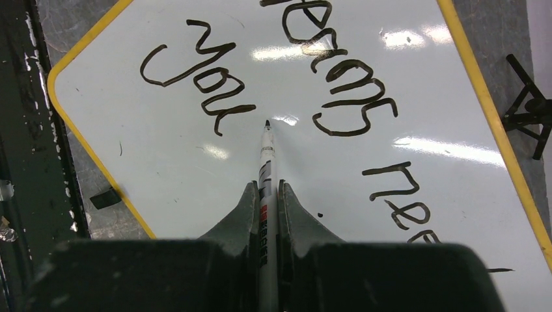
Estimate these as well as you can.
distance from camera to the spot at pixel (441, 197) (cm)	18
range to the spot at pixel (468, 65) (cm)	15
distance from camera to the spot at pixel (487, 203) (cm)	18
the spot at pixel (401, 113) camera range (cm)	17
Euclidean distance the spot at pixel (487, 203) to the spot at pixel (441, 197) (cm)	3
the spot at pixel (401, 113) to the spot at pixel (468, 65) dist (cm)	4
real distance the spot at pixel (423, 283) to the spot at pixel (524, 235) (cm)	21
